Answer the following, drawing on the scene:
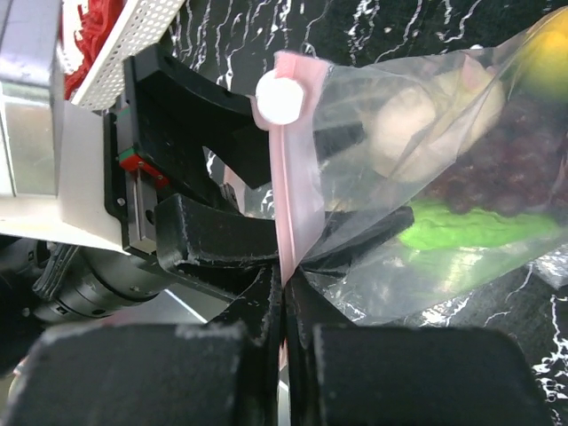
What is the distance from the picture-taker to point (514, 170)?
0.934 ft

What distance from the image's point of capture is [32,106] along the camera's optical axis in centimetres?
8.1

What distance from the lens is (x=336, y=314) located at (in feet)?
0.28

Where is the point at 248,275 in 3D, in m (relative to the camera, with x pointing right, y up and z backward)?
(-0.015, -0.022, -0.131)

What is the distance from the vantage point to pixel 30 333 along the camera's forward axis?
155 millimetres

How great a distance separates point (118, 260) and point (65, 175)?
5.0cm

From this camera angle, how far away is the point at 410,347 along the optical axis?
0.03m

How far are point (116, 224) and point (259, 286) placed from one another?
5.6 centimetres

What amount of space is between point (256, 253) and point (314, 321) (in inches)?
1.93

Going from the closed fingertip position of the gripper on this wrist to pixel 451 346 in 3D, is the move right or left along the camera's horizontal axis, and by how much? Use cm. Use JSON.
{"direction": "right", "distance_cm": 1.7}

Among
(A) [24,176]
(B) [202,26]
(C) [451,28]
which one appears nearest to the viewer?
(A) [24,176]

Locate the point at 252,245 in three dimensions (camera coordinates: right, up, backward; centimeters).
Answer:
(-1.3, -1.0, -12.5)

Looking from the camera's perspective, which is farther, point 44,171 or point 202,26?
point 202,26

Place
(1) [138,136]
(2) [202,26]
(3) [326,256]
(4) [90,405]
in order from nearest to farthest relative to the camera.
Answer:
(4) [90,405]
(1) [138,136]
(3) [326,256]
(2) [202,26]

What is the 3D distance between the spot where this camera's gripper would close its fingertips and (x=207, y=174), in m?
0.06

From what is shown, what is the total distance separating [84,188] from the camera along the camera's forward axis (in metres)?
0.12

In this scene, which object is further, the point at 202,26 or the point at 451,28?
the point at 202,26

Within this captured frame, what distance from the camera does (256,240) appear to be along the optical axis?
0.421ft

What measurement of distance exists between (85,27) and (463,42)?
0.52m

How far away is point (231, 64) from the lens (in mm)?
440

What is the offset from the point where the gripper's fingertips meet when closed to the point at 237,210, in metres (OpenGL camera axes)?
(-0.026, 0.023, -0.044)

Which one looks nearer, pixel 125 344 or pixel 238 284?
pixel 125 344

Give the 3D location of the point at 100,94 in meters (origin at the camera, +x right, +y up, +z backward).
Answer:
(-0.280, 0.183, -0.516)

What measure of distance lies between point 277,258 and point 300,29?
1.094 ft

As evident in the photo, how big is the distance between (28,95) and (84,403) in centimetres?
7.8

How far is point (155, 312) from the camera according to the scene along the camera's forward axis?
62.7 cm

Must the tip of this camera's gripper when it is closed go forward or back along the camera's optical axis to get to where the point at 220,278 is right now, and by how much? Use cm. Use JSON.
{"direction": "back", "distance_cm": 2.7}
